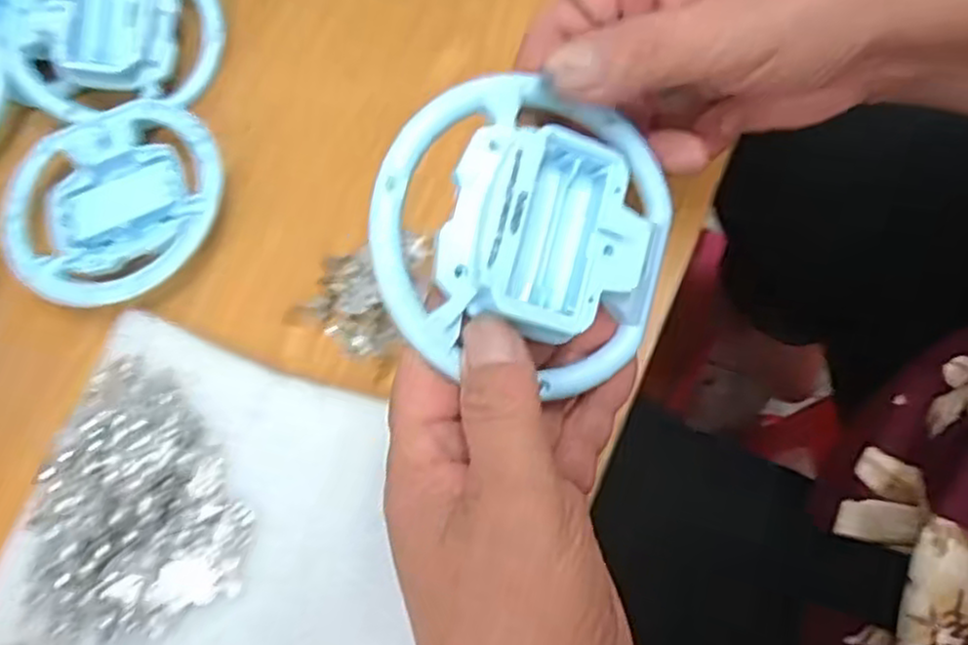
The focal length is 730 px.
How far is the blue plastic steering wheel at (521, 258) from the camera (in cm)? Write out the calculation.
Edge pixels: (541, 77), (541, 399)
Real size ~ 10.2 cm
Apparent size = 399 - 77 = 322 px
Depth = focal length * real size / apparent size = 730 * 10.2 / 322 = 23.1 cm
